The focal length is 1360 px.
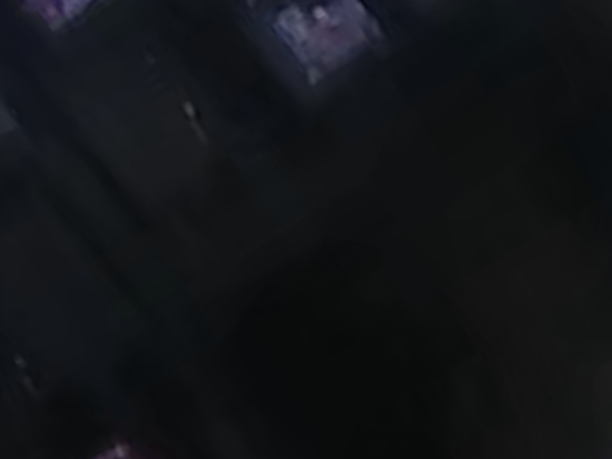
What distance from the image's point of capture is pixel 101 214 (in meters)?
0.170

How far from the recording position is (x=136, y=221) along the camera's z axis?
6.75 inches

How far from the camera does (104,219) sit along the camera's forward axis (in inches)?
6.68

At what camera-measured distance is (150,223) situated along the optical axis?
0.172 meters

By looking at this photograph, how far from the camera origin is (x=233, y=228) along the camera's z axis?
0.176 meters

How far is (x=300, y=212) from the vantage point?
179 millimetres

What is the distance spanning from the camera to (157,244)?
0.172 metres
